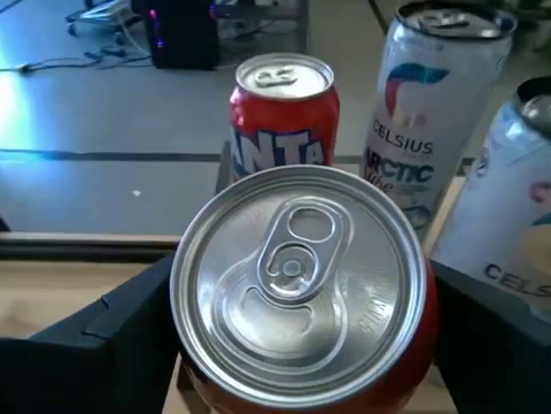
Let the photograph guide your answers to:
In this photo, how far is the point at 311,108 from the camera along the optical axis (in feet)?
0.648

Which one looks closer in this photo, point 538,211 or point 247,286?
point 247,286

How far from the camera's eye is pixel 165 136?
87.71 inches

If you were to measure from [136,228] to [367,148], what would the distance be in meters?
1.622

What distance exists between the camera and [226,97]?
257.8cm

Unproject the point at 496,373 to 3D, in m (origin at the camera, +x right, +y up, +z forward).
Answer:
(0.043, -0.032, 0.072)

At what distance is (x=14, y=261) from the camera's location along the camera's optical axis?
451 millimetres

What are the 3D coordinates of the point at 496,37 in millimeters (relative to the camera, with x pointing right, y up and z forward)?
(102, 78, 171)

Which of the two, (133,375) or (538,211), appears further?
(538,211)

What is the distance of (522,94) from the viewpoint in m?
0.129

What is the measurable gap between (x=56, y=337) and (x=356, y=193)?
2.69 inches

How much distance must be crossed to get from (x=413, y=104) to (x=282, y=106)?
66 millimetres

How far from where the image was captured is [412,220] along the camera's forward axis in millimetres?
239

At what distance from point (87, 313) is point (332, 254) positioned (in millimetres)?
51

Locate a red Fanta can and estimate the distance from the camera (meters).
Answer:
[284,109], 0.195 meters

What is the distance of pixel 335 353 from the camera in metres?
0.073

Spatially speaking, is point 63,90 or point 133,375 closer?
point 133,375

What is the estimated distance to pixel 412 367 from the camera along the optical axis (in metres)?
0.076
